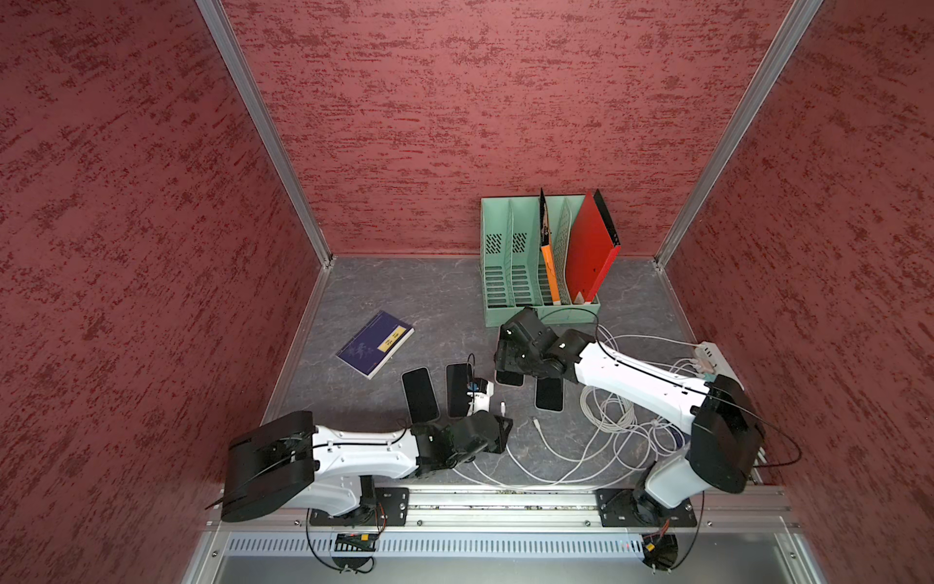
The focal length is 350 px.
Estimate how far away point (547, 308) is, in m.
0.999
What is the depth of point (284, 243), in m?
1.023
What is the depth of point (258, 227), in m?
0.898
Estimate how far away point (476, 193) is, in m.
1.070
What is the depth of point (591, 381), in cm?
57.2
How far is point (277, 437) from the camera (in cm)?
45.5
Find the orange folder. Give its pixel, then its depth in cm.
(544, 222), 90.1 cm
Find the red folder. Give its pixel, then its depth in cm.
(588, 246), 99.9 cm
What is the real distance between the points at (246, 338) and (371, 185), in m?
0.531
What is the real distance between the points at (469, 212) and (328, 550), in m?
0.916
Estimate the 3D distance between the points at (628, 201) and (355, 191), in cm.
84.3
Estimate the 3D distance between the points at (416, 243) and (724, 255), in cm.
94.0
